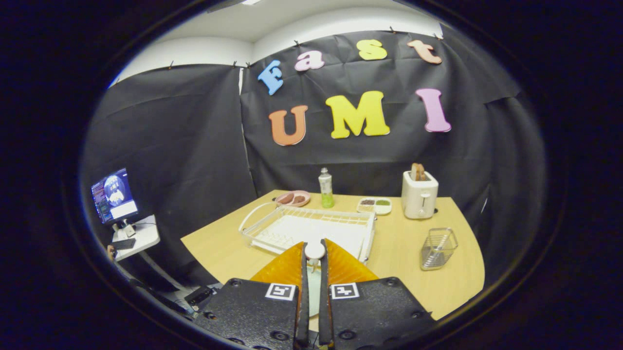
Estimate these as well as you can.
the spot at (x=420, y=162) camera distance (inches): 29.3
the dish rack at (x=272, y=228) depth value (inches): 23.2
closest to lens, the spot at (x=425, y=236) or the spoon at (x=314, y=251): spoon at (x=314, y=251)
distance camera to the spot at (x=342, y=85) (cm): 78.2
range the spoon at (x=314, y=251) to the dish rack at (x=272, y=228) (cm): 53.1
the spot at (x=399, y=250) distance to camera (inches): 14.6
